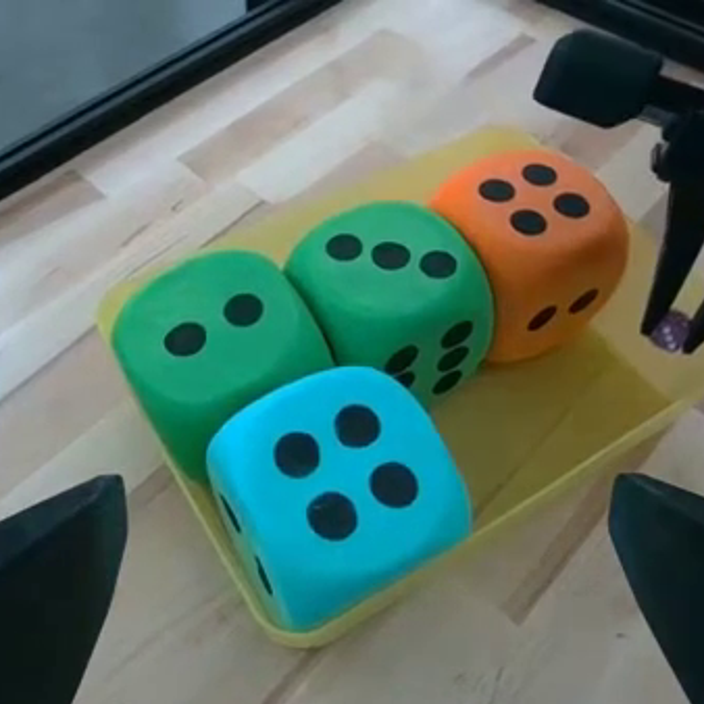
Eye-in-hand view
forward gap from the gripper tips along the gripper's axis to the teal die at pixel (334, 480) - 4.5 in
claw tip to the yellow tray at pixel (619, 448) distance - 10.4 in
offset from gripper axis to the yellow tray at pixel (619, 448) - right: 5.5 in / down: 3.5 in
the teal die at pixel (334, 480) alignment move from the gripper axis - left: 0.1 in / down: 2.3 in
